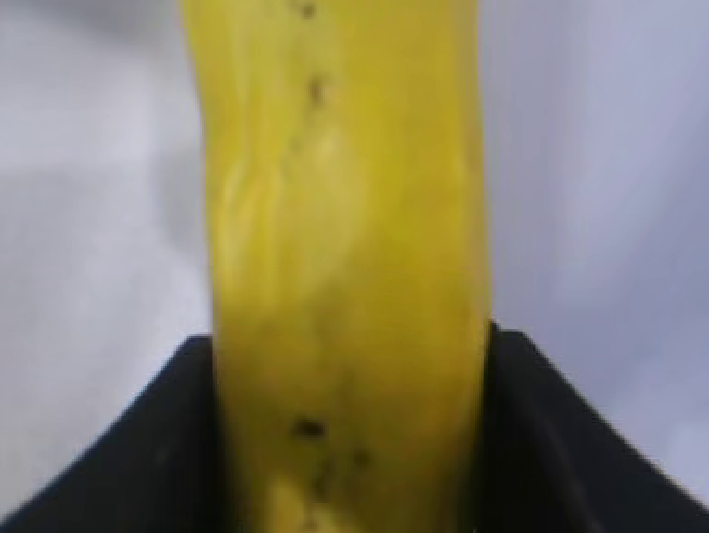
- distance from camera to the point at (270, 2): 9cm
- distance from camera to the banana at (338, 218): 9cm
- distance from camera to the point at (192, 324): 13cm
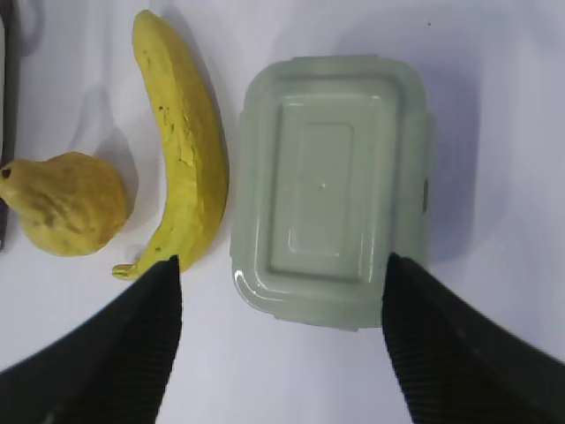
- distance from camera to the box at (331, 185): 23cm
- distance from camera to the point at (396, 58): 28cm
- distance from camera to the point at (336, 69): 23cm
